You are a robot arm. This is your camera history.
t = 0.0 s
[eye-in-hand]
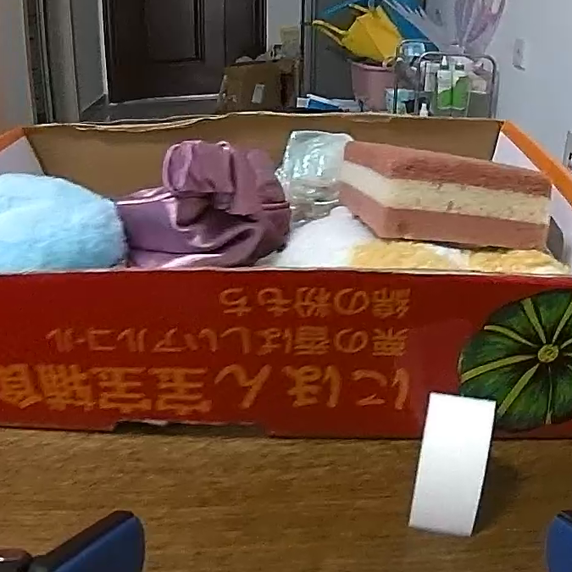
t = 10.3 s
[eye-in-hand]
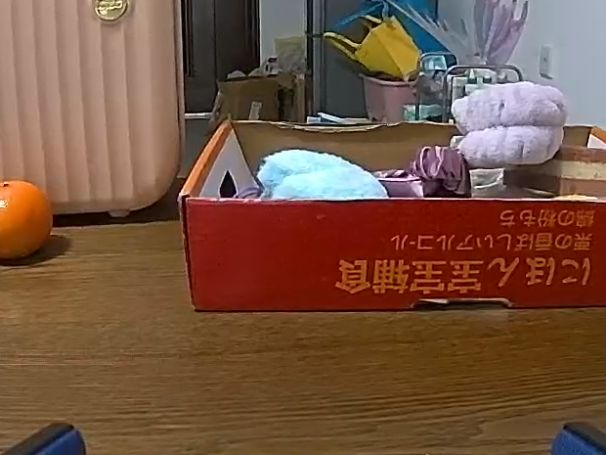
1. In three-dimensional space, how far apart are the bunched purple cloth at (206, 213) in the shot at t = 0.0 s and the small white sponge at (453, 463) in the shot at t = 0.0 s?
15 centimeters
